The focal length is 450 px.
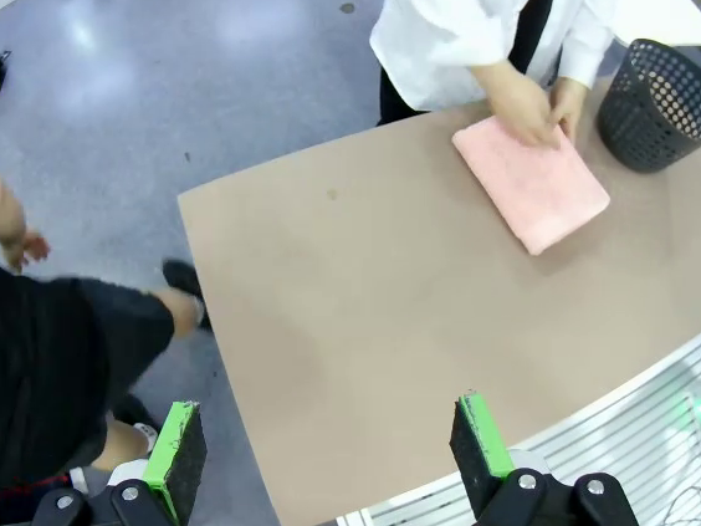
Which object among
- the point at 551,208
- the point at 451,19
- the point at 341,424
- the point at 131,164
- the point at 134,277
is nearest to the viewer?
the point at 451,19

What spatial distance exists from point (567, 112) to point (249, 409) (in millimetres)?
759

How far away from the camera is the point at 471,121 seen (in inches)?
32.36

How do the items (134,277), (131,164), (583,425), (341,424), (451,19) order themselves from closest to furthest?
(451,19)
(341,424)
(583,425)
(134,277)
(131,164)

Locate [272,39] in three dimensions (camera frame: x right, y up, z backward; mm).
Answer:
(-365, 1088, -1984)

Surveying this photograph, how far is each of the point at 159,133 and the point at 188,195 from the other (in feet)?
4.175

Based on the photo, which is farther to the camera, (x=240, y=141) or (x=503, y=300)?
(x=240, y=141)

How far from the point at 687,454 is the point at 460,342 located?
0.688 metres

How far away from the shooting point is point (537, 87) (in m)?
0.640

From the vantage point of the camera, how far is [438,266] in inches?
28.84

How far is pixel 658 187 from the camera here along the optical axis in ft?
2.632

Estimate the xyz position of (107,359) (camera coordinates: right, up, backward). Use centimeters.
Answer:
(-43.1, -16.9, -70.8)

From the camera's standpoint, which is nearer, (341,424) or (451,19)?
(451,19)

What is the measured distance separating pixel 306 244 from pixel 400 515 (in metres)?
0.521

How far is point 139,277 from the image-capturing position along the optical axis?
161.6 cm

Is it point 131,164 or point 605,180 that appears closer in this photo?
point 605,180

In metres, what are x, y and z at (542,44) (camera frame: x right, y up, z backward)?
(0.360, 0.410, -0.723)

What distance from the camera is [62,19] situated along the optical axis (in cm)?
209.9

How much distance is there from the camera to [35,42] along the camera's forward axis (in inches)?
80.43

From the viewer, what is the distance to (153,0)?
2.104 metres

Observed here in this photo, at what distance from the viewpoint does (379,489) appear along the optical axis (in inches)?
24.59

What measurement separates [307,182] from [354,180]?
8.2 centimetres

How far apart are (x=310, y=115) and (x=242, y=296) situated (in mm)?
1331
